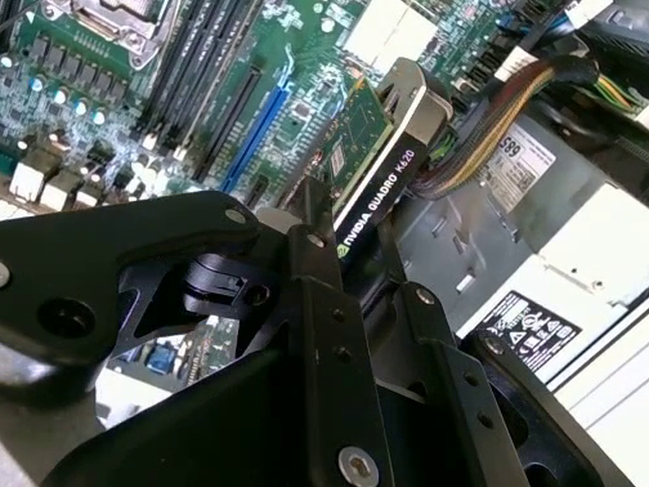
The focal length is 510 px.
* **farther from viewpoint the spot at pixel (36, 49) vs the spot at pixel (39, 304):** The spot at pixel (36, 49)
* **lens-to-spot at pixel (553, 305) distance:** 25.5 cm
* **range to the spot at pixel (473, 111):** 32.8 cm
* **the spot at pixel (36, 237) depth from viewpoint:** 7.4 cm
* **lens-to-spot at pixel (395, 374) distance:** 10.9 cm
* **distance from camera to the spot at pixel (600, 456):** 9.2 cm
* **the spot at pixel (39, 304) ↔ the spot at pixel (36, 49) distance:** 31.2 cm
